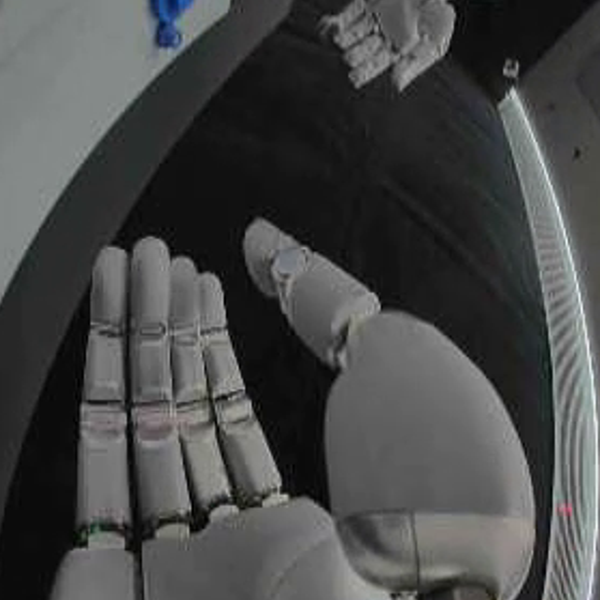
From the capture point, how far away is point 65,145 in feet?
0.531

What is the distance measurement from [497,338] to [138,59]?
1266mm

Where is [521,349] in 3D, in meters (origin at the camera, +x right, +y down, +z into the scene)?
(0.975, 0.152, 1.052)

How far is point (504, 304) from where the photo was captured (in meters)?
1.102

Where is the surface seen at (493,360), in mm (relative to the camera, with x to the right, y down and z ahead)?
(742, 169, 957)

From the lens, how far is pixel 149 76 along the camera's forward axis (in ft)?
0.766

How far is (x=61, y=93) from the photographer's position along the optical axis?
0.135m

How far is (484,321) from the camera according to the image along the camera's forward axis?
100.6 centimetres

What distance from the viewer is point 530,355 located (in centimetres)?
106.9

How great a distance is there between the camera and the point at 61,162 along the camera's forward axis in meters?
0.163

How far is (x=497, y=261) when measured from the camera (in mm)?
1193

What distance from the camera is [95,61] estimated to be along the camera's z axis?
15.3 cm

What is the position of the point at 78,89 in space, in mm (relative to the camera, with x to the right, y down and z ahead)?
(-154, -124, 150)
